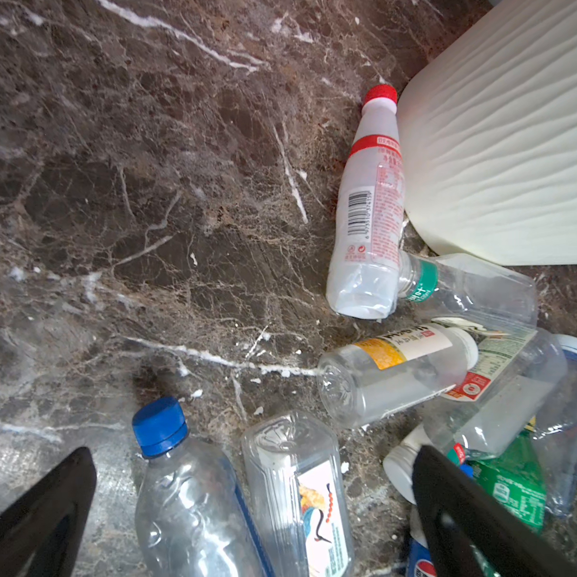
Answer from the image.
In this picture, how far from the camera is the blue-capped bottle at (194, 525)?
(a) 17.6 centimetres (b) 11.3 centimetres
a
how far to strafe and how far to raise or lower to aim at the red cap at (383, 91)
(a) left: 12.3 centimetres and up: 9.9 centimetres (b) left: 12.3 centimetres and down: 9.9 centimetres (c) right: 12.3 centimetres and down: 9.9 centimetres (d) right: 12.3 centimetres and up: 9.9 centimetres
d
To grab the blue-capped bottle at (194, 525), do I steer left or right?
(a) left (b) right
a
Would the hand remain short of the red cap at (383, 91) following a 10 centimetres forward move along its axis?
(a) Yes (b) No
a
Measure how far the blue-capped bottle at (194, 525) sits above or below the gripper's centerline in the wrist view.
(a) up: 10.3 centimetres (b) down: 10.3 centimetres
b
